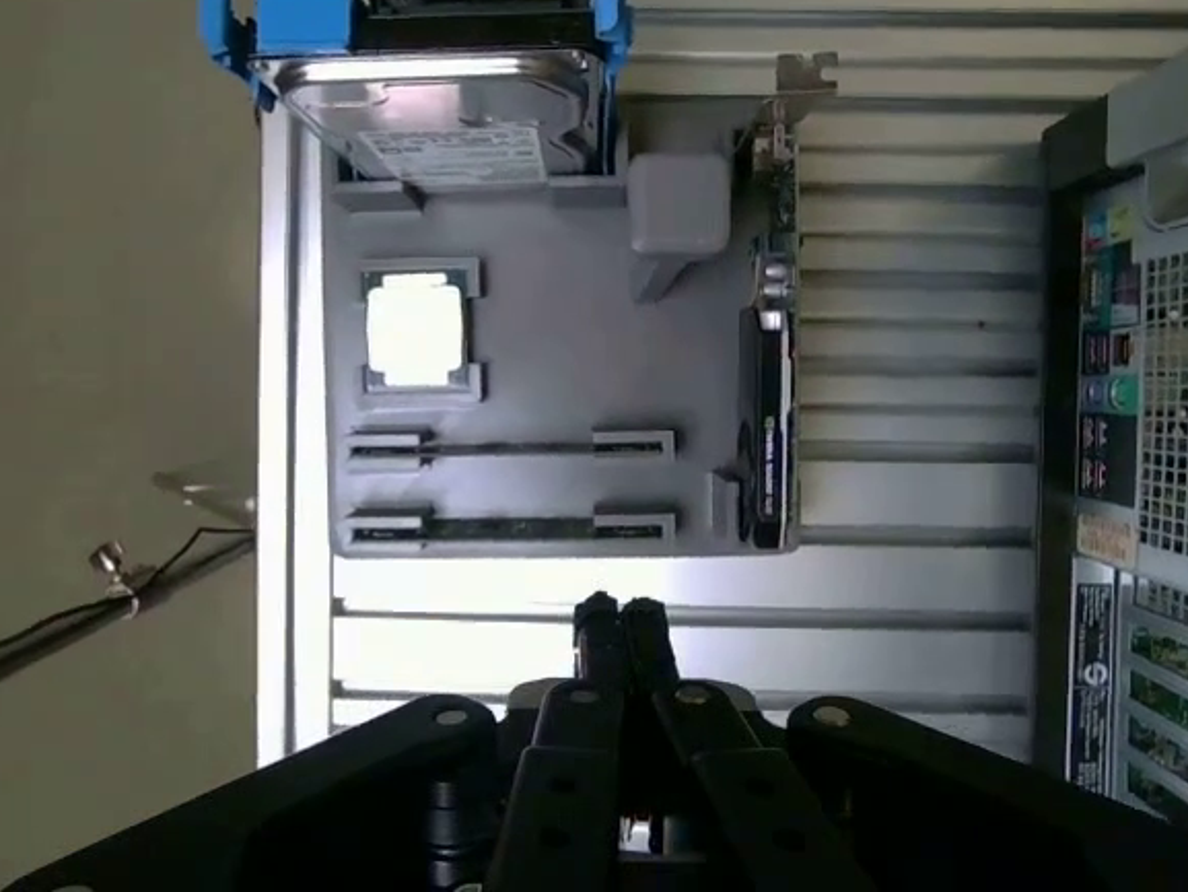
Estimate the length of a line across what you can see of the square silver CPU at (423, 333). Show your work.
Actual span ~ 5.3 cm
Endpoints: (422, 391), (425, 271)
Apparent span = sqrt((425 - 422)**2 + (391 - 271)**2) = 120 px
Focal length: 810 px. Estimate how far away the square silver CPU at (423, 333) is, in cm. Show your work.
Depth = focal length * actual span / apparent span = 810 * 5.3 / 120 = 35.8 cm
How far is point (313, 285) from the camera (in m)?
0.383
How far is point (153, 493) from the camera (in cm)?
125.1
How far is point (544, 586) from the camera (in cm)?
37.8
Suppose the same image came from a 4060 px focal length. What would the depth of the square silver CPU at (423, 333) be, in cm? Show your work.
Depth = focal length * actual span / apparent span = 4060 * 5.3 / 120 = 179.3 cm
